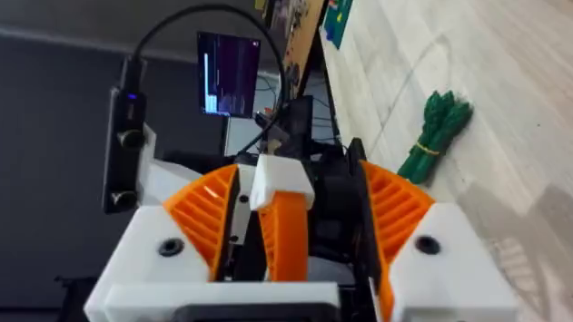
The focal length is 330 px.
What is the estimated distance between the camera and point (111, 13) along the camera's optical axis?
3.27m

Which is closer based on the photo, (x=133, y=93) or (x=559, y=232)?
(x=559, y=232)

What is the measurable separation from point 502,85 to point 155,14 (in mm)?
3683

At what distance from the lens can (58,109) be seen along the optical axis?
2902 mm

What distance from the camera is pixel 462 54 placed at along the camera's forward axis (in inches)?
11.98

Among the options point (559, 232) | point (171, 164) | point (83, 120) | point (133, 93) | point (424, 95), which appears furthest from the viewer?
point (83, 120)

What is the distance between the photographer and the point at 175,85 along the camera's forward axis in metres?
3.54

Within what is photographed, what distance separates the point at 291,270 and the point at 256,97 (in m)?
2.54

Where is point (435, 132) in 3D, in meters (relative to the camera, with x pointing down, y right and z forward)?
(-0.026, 0.138, 0.306)

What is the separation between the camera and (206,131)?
316.3 centimetres

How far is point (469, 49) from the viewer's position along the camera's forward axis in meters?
0.29

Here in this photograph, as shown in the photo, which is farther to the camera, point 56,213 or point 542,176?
point 56,213

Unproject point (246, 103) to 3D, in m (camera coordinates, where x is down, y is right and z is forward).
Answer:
(-0.415, -0.289, 2.397)

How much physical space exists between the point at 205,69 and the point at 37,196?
1.46 m

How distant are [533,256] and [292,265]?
0.16 metres

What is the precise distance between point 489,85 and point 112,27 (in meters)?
3.90

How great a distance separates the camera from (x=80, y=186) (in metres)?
2.46

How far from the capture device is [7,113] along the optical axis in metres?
2.73

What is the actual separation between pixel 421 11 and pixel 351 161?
23.3 cm

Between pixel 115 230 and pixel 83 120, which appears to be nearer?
pixel 115 230

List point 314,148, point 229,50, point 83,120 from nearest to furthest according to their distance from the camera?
point 314,148, point 229,50, point 83,120

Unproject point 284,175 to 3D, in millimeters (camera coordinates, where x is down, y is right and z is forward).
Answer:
(10, -1, 226)

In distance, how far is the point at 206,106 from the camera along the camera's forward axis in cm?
242.5
